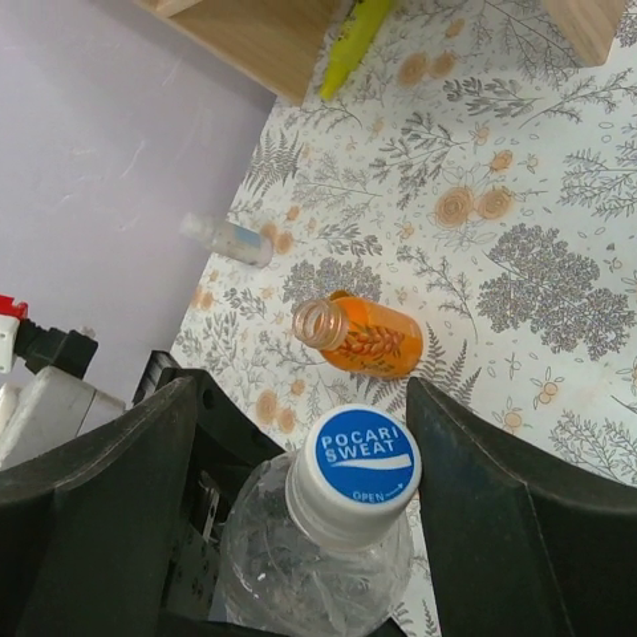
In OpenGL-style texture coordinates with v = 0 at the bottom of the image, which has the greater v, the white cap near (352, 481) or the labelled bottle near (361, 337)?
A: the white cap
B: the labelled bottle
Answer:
B
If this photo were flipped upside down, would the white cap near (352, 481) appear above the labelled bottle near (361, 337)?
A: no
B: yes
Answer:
B
